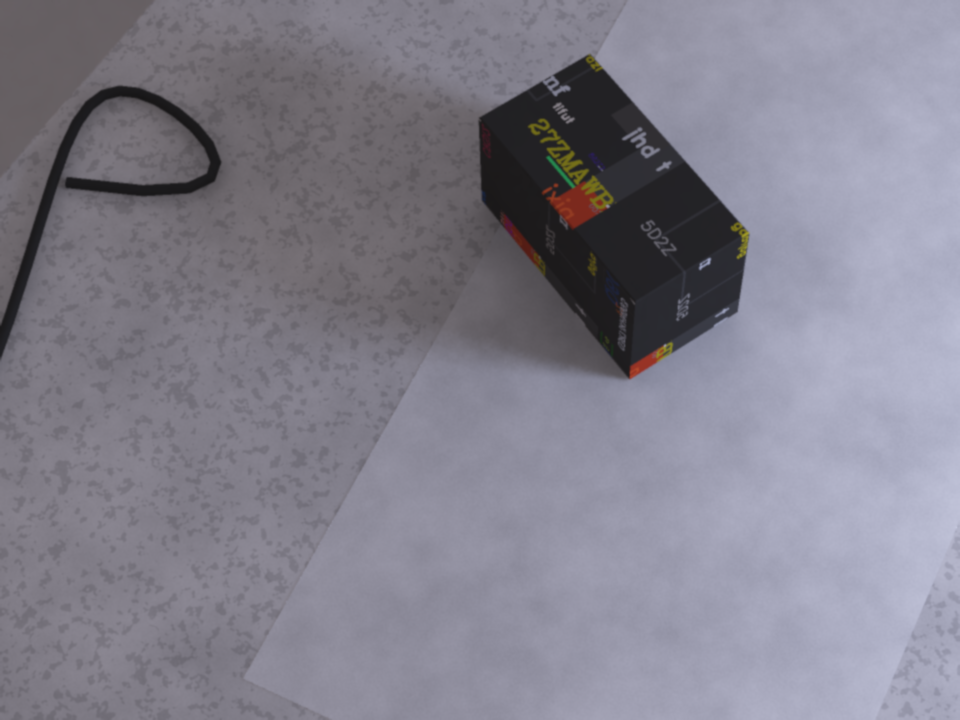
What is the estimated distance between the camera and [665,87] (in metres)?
1.194

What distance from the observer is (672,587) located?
1.057 meters

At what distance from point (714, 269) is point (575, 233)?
0.067 metres

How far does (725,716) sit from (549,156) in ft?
0.900

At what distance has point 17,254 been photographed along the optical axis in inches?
45.38

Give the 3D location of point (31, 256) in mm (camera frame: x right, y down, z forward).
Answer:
(-225, -52, 1146)

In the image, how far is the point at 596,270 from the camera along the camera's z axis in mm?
1067

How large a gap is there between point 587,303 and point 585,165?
0.068 m

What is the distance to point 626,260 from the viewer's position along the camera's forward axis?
1.056 meters

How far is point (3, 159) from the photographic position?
2.307 m

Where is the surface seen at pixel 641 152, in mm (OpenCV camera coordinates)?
(77, -98, 1085)

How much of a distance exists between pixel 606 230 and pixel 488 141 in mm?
81

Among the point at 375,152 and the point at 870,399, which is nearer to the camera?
the point at 870,399

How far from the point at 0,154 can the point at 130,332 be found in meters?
1.236

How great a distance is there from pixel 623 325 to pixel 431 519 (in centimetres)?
12.8

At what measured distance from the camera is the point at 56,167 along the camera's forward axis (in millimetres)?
1171

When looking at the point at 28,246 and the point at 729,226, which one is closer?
the point at 729,226

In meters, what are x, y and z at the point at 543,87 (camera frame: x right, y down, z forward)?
(0.031, -0.132, 1.104)

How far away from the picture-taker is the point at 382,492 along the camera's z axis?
1083 mm

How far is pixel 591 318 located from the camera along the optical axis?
1.110m
